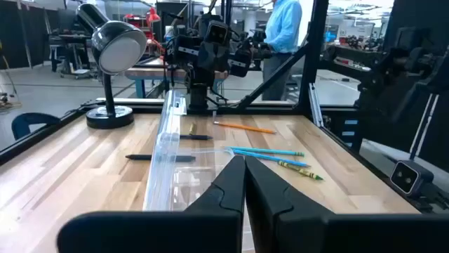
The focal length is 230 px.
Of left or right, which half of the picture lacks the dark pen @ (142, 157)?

right

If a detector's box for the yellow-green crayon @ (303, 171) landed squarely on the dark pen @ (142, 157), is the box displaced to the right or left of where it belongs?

left

